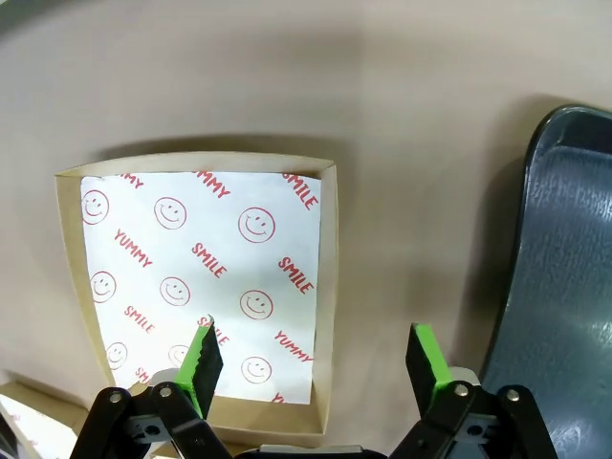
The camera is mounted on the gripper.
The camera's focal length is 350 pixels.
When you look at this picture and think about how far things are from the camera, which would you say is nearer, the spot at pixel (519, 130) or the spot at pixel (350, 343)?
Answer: The spot at pixel (519, 130).
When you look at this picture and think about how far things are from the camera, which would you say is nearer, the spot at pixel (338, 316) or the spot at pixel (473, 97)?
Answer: The spot at pixel (473, 97).
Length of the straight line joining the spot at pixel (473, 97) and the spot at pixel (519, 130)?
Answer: 2.8 cm.
